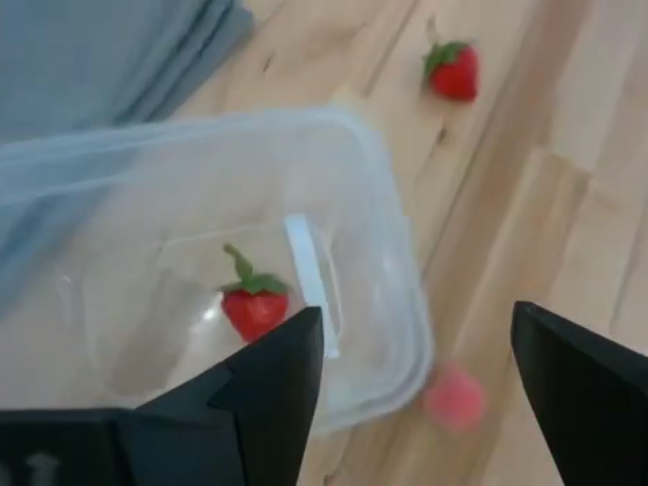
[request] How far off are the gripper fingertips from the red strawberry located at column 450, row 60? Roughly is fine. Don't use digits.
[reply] Two hundred six millimetres.
